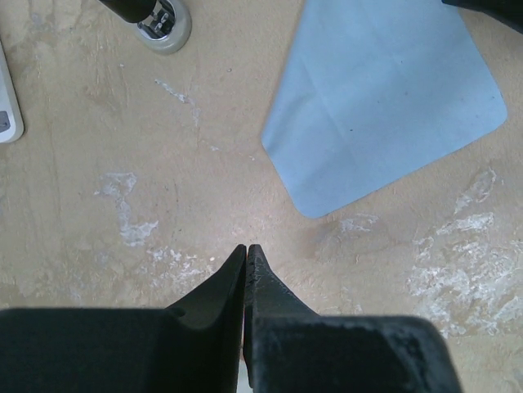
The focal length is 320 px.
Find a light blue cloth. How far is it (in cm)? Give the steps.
Position in the image: (387, 88)
Edges: (263, 134), (468, 32)
Apparent size = sqrt((468 - 263)^2 + (134 - 32)^2) = 229 px
True size: about 13.5 cm
Distance = focal length * true size / apparent size = 320 * 13.5 / 229 = 18.9 cm
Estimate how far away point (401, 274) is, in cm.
20.8
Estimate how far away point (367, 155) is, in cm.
20.3
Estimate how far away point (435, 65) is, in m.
0.190
